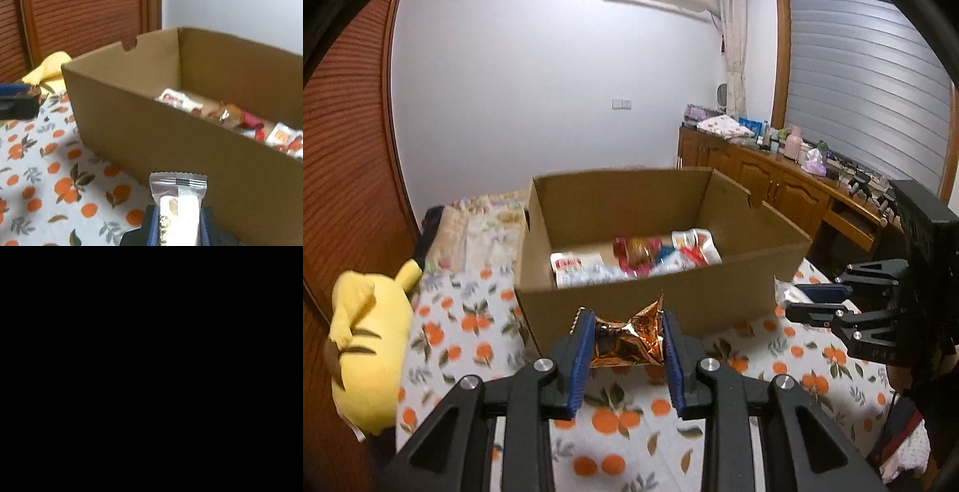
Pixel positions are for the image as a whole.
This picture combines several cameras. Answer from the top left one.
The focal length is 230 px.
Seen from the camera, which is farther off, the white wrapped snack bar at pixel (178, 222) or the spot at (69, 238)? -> The spot at (69, 238) is the more distant one.
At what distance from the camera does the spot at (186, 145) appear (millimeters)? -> About 167 mm from the camera.
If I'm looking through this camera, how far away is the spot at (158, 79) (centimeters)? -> Its depth is about 38.7 cm.
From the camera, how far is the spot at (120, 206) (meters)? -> It's about 0.232 m away.
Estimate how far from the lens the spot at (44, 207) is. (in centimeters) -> 23.5 cm from the camera.
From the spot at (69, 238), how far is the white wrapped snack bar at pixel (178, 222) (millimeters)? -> My estimate is 151 mm.
